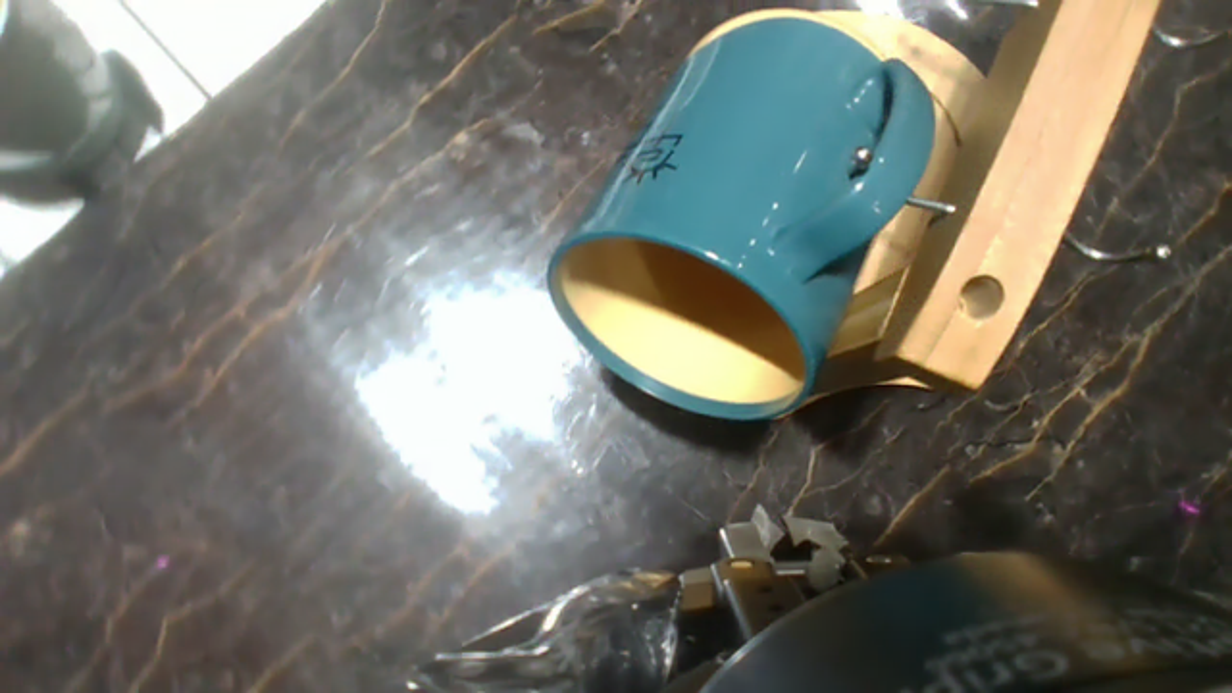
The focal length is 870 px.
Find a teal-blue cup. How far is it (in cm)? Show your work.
Pixel: (767, 172)
Endpoints: (624, 152), (857, 268)
Apparent size = √((857 − 624)² + (268 − 152)²) = 260 px
True size ≈ 7.3 cm
Distance from the camera = focal length × true size ÷ apparent size = 870 × 7.3 ÷ 260 = 24.4 cm
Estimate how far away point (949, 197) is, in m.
0.21
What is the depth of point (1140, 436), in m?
0.41
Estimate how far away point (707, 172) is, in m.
0.22
